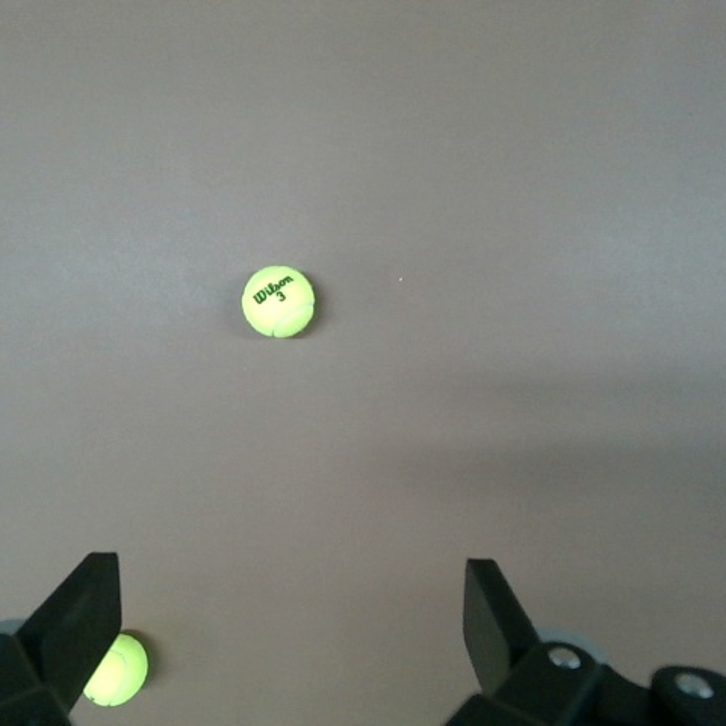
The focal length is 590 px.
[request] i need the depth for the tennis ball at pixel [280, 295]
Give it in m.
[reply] 0.537
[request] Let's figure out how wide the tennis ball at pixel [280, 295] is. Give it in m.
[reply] 0.066
